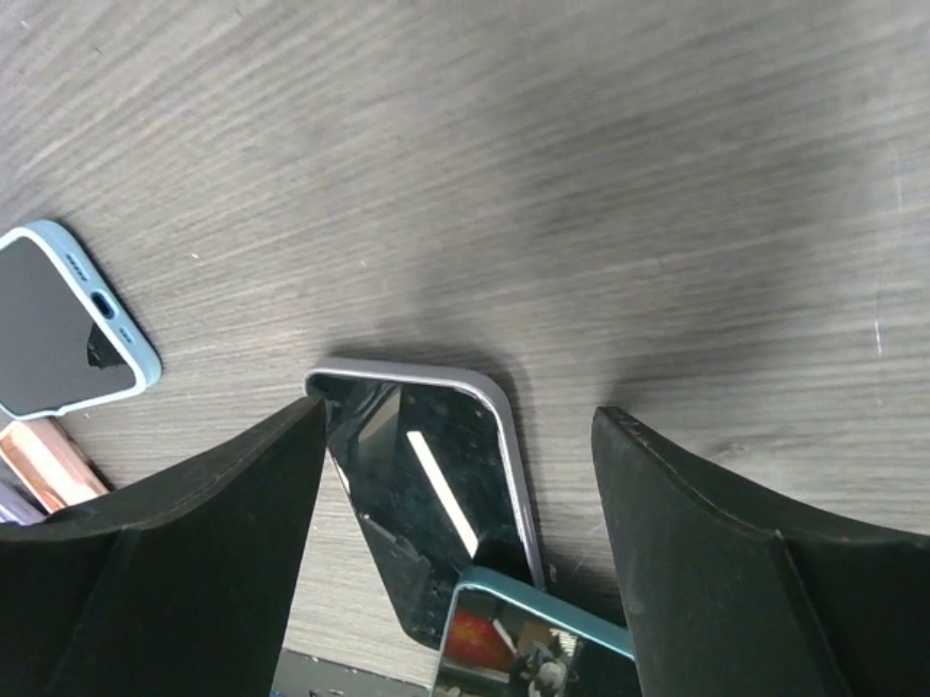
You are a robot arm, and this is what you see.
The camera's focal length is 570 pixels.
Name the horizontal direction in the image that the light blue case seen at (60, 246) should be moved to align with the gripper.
Right
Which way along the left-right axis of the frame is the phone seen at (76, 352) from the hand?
Left
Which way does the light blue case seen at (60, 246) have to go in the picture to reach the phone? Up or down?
Down
